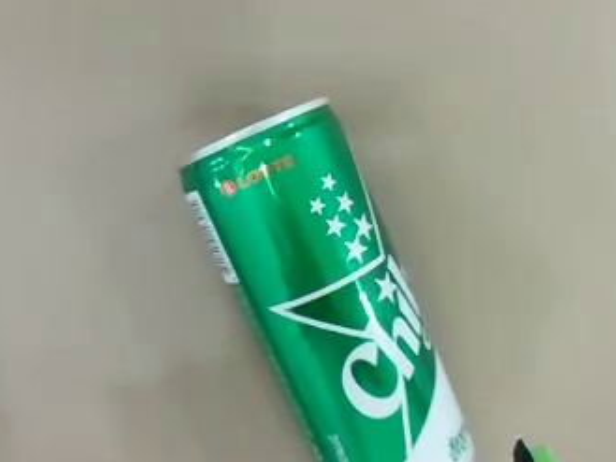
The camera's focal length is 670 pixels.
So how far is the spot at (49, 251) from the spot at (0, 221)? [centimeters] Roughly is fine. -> 2 centimeters
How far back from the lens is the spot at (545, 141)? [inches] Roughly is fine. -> 9 inches
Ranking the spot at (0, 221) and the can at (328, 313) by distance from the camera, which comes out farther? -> The spot at (0, 221)
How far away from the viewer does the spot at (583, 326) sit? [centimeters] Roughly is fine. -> 25 centimeters
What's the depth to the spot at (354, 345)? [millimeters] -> 188 millimeters
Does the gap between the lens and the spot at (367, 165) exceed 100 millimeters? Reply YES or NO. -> YES
